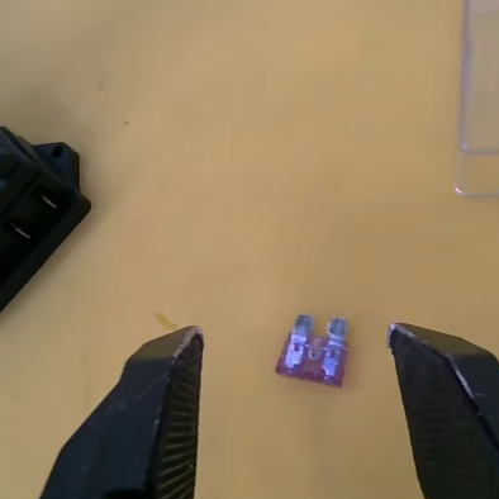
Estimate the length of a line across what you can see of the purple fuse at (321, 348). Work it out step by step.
Physical size ≈ 1.7 cm
Edges: (285, 341), (347, 354)
Apparent size = sqrt((347 - 285)^2 + (354 - 341)^2) = 63 px
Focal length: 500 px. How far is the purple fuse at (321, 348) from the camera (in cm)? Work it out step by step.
Distance = focal length * physical size / apparent size = 500 * 1.7 / 63 = 13.5 cm
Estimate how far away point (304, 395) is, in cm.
13.2
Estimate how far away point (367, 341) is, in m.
0.13
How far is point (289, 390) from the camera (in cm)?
13.4
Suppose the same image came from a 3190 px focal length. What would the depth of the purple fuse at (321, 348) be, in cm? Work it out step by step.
Distance = focal length * physical size / apparent size = 3190 * 1.7 / 63 = 86.1 cm
